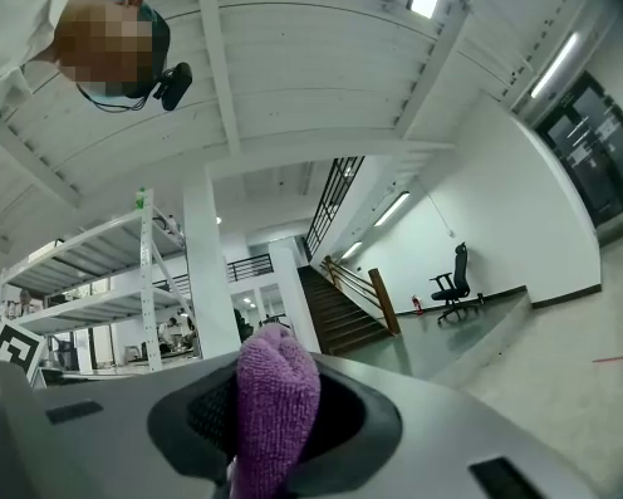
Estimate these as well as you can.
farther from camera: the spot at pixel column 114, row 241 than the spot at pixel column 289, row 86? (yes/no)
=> No
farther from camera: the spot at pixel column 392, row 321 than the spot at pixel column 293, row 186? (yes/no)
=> No
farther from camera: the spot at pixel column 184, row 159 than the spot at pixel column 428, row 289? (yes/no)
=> No
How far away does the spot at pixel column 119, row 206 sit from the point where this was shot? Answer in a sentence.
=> It's roughly 1.45 m from the lens.
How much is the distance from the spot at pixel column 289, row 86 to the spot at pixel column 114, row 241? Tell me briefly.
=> Roughly 1.87 m.
